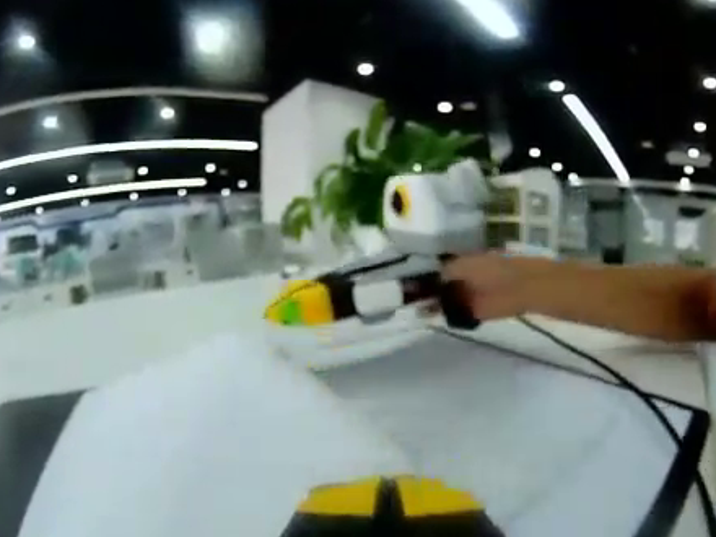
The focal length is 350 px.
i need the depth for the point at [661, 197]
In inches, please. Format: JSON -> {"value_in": 130.5}
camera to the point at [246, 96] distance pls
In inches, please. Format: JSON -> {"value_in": 129.4}
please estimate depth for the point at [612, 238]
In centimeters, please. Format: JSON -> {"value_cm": 392.2}
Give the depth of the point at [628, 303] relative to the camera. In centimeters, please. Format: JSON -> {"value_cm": 24.5}
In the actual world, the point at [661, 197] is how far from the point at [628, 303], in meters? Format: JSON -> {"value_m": 5.184}
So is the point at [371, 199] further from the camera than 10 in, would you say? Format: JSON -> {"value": true}
